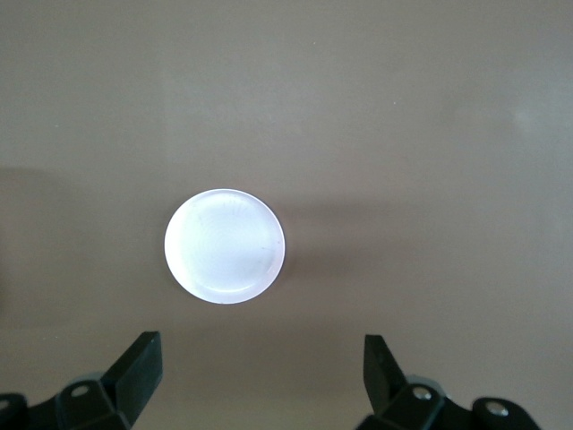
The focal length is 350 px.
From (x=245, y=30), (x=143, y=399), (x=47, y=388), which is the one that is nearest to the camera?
(x=143, y=399)

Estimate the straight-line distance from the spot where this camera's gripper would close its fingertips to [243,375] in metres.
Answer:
0.488

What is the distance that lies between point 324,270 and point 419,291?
0.550 ft

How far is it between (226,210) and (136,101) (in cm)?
20.7

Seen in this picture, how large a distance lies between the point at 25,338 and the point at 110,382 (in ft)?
1.986

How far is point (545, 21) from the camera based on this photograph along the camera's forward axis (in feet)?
1.691

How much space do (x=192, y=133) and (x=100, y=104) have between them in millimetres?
140

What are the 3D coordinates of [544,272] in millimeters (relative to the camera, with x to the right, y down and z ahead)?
(440, 96, 590)

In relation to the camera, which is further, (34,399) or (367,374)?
(34,399)

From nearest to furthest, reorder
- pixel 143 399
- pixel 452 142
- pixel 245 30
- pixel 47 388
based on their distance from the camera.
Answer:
pixel 143 399, pixel 245 30, pixel 452 142, pixel 47 388

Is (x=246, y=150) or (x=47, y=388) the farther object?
(x=47, y=388)

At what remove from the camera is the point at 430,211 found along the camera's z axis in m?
0.561

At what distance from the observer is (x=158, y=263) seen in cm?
55.4

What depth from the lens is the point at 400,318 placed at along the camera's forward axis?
1.941 feet

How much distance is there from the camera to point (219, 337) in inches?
22.90

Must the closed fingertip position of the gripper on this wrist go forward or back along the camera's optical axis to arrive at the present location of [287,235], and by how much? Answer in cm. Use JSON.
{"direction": "forward", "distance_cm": 39.2}

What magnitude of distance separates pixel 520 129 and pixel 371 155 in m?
0.243

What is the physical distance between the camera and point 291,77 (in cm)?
51.3

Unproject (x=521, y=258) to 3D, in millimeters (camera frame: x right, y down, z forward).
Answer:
(395, 71, 583)

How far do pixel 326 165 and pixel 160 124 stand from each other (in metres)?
0.257

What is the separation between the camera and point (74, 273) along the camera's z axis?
21.68 inches

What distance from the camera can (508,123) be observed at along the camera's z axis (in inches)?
21.28

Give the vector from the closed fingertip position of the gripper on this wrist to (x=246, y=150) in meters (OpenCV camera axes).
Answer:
(-0.053, -0.161, 0.366)

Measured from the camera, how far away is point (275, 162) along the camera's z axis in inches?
21.06

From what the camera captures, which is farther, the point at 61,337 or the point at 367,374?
the point at 61,337

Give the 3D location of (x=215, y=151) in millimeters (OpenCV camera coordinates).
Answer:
(-112, -99, 527)

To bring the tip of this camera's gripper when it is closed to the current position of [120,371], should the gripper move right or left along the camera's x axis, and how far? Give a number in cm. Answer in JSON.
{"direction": "left", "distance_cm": 4.7}
